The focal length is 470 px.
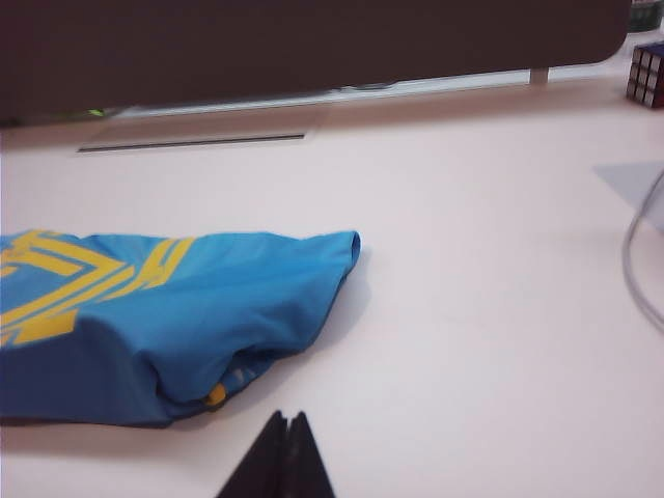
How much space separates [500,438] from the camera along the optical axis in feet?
0.863

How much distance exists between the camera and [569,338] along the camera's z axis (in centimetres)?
31.3

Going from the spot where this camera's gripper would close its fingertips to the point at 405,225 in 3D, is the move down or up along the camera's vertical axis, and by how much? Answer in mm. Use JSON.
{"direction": "up", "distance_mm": 58}

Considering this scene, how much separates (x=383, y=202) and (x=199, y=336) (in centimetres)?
26.7

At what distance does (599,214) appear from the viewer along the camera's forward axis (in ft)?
1.385

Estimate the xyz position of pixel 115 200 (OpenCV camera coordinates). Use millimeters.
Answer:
(-275, -58, 586)

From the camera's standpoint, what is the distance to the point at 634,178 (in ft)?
1.509

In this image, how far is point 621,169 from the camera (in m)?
0.477

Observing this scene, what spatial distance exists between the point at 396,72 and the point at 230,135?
26.5 cm

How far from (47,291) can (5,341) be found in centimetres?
12.6

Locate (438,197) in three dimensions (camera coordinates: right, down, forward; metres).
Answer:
(0.103, -0.051, 0.485)

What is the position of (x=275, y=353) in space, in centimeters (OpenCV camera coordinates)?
(-4.3, 7.3, 32.7)

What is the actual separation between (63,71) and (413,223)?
647mm

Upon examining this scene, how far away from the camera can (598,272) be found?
36.1 centimetres

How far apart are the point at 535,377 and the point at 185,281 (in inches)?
9.91

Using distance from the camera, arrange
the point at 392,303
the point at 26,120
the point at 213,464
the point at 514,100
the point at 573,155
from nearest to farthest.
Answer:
1. the point at 213,464
2. the point at 392,303
3. the point at 573,155
4. the point at 514,100
5. the point at 26,120

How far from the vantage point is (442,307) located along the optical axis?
353mm

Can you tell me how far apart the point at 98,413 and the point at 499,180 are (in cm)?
41.6

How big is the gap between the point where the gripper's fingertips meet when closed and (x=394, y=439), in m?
0.194

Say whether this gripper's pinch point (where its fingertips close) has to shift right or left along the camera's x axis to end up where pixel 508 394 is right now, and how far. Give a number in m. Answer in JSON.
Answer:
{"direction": "right", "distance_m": 0.112}

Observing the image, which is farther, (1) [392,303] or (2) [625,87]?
(2) [625,87]

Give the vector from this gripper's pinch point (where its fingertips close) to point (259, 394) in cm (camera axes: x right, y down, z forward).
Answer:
(-4.2, 5.9, 21.3)

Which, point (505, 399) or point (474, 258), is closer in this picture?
point (505, 399)

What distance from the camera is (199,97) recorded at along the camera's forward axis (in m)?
0.753

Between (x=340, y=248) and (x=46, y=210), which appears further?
(x=46, y=210)

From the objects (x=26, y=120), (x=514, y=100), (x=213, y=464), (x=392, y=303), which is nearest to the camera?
(x=213, y=464)

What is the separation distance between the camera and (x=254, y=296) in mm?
312
